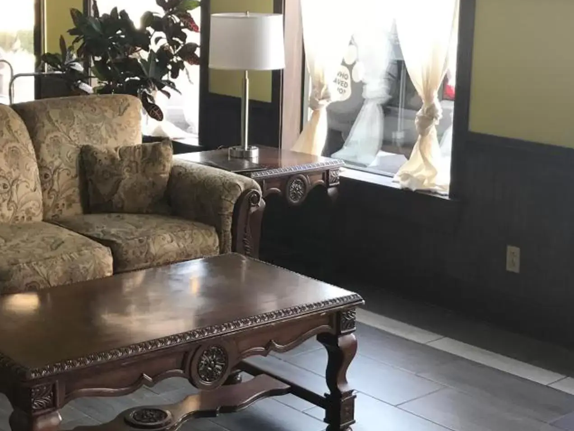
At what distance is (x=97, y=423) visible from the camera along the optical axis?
12.3ft

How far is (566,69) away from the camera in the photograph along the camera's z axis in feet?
14.6

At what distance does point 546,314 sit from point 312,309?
1604 mm

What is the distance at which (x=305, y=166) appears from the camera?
5.06 metres

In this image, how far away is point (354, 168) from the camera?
5.56 m

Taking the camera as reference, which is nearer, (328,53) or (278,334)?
(278,334)

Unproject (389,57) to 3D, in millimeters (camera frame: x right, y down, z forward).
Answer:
(493, -765, 5324)

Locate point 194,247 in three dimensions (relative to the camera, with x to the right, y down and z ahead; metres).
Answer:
(-0.38, 0.13, 4.51)

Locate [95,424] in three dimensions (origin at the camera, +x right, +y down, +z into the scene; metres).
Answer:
(-0.64, 0.69, 3.67)

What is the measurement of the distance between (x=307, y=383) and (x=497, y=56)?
163cm

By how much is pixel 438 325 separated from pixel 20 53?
13.3 ft

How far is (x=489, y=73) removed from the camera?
15.6ft

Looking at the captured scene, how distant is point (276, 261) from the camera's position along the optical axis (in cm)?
563

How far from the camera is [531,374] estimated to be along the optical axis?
4343 mm

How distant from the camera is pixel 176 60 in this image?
589cm

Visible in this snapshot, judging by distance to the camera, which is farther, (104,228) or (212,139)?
(212,139)

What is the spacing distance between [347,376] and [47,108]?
187 centimetres

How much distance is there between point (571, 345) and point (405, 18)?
1655mm

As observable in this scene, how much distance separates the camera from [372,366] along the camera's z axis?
4.36 meters

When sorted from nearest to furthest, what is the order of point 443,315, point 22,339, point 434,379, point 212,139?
point 22,339 → point 434,379 → point 443,315 → point 212,139

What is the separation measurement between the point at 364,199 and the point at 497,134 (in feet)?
2.71

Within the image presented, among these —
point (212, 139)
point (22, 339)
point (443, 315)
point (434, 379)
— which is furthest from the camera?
point (212, 139)

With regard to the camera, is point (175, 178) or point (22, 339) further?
point (175, 178)
